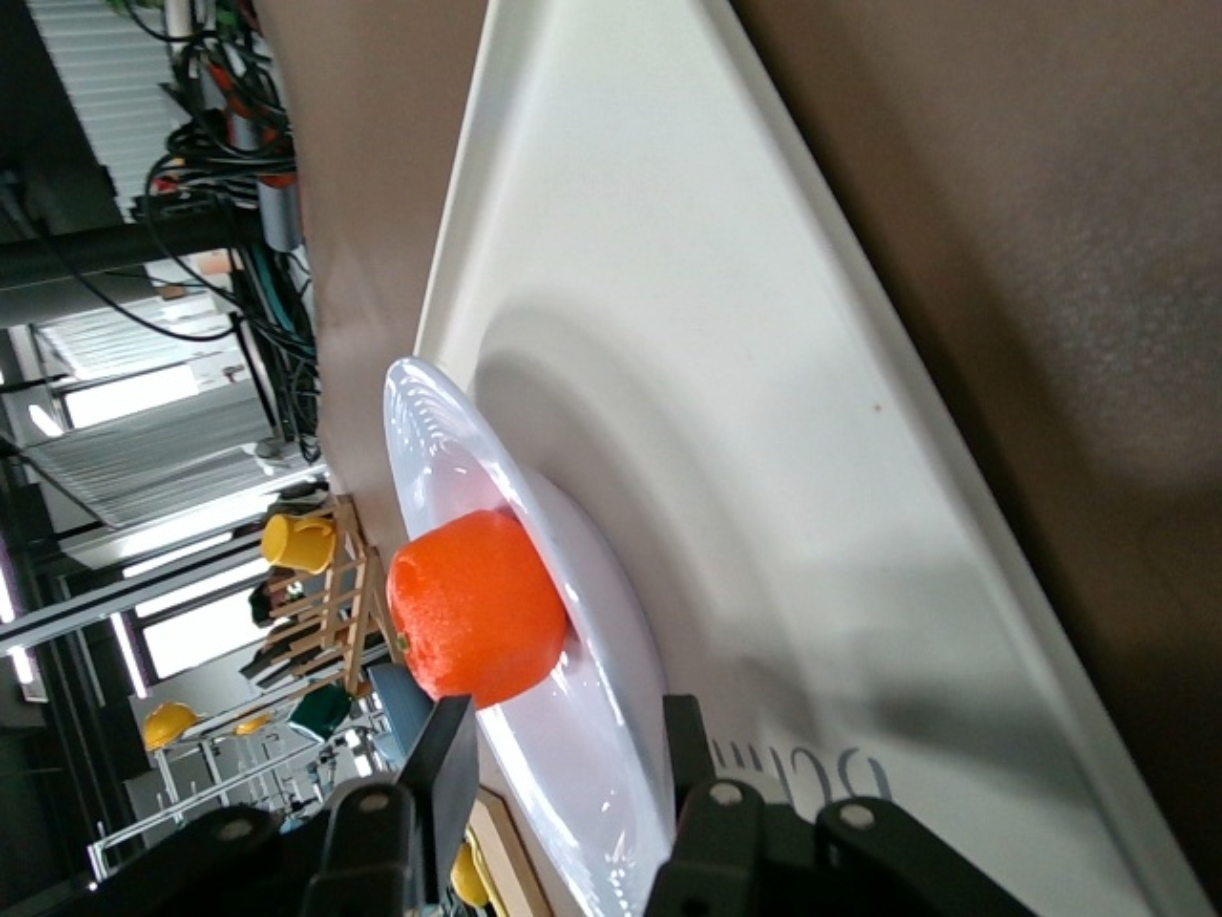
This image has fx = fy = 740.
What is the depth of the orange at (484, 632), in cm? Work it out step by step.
True span ≈ 6.1 cm
Endpoints: (434, 529), (516, 695)
Apparent span = √((516 - 434)² + (695 - 529)²) = 185 px
Distance = focal length · true span / apparent span = 740 · 6.1 / 185 = 24.4 cm
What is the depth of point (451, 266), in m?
0.256
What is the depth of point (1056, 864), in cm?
11.6
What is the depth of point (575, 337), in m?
0.206
